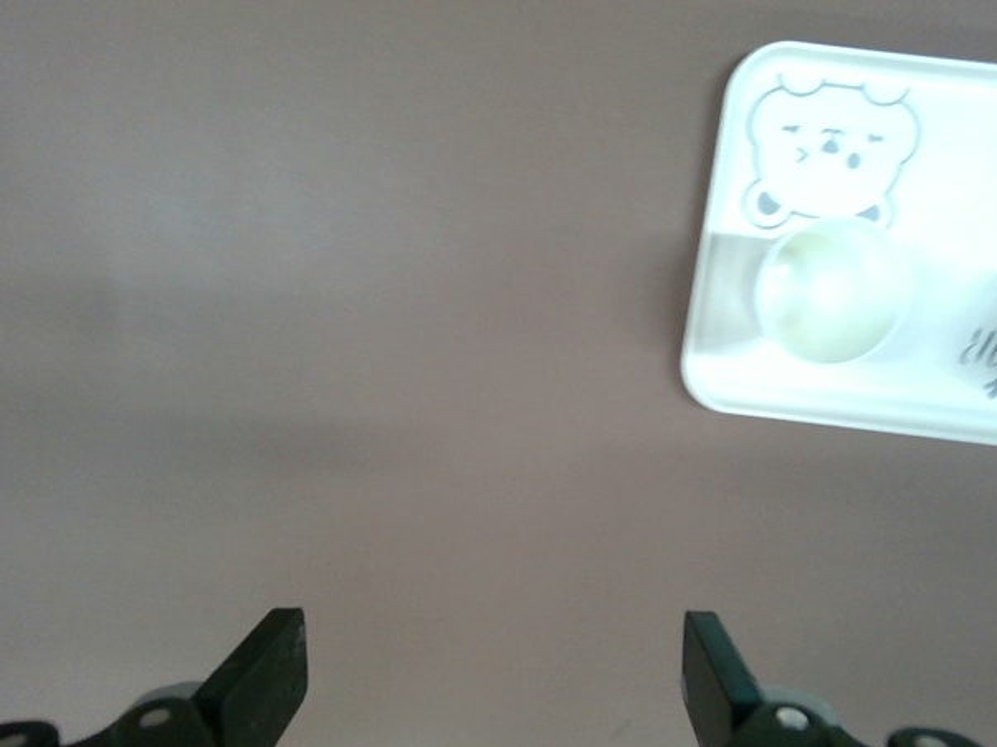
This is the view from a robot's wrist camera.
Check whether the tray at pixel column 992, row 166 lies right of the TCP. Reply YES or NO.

YES

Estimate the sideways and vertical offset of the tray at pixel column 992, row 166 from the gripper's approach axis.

To line the gripper up with the tray at pixel column 992, row 166 in its own frame, it should move 28.6 centimetres to the right and 18.6 centimetres up.

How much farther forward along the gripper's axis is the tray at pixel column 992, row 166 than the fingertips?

For the fingertips to be even with the tray at pixel column 992, row 166, the arm must advance 23.6 centimetres.

